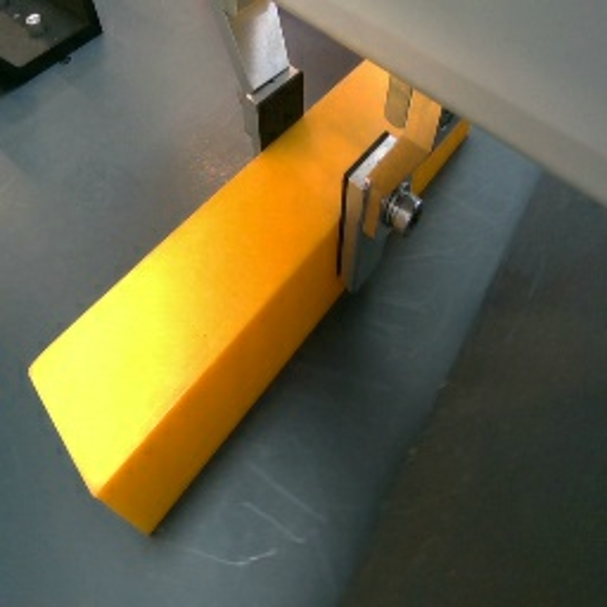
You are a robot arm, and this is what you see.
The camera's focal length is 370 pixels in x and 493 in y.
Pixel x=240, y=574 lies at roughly 10.9 centimetres from the camera.
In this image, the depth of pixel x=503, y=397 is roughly 10.5 centimetres.
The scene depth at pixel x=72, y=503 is 11.9 centimetres.
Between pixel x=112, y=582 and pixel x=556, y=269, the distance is 15.8 centimetres.
